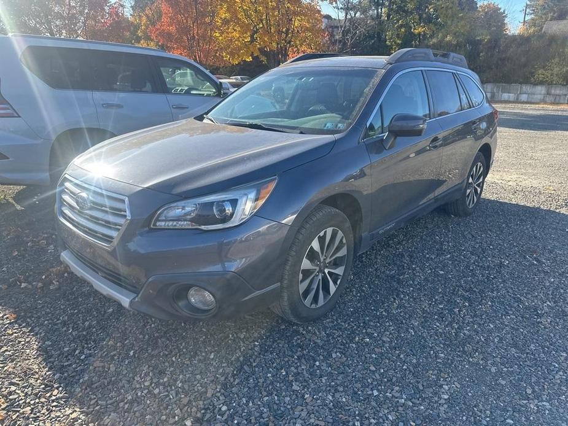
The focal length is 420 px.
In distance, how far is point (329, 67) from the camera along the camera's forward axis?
12.4 feet

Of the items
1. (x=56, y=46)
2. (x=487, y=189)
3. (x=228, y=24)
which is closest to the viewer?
(x=56, y=46)

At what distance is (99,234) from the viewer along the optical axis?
250 cm

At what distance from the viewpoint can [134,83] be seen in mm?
5742

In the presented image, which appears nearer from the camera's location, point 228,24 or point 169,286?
point 169,286

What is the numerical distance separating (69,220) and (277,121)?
5.63 ft

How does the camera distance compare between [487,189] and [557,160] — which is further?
[557,160]

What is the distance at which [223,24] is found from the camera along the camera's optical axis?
650 inches

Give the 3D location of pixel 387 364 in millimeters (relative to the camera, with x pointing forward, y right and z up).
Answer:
(2557, 638, -934)

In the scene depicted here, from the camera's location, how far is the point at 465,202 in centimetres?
491

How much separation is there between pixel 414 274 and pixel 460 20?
91.2 ft

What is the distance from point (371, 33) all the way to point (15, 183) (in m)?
29.8

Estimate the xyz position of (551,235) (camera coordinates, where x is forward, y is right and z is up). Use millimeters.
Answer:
(4590, 2947, -247)

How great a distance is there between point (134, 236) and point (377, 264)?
7.45 feet

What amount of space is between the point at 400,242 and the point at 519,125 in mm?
12319

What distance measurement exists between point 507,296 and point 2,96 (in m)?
5.27

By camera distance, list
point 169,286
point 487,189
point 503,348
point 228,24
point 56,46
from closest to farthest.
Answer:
point 169,286
point 503,348
point 56,46
point 487,189
point 228,24

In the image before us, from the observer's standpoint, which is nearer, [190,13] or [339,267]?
[339,267]

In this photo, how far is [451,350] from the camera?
8.85ft

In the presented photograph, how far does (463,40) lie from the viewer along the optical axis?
28312 mm

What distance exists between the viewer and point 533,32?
2877cm

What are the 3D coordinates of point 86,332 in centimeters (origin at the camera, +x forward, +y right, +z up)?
(279, -132, -80)

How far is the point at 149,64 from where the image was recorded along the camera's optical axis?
5.92m
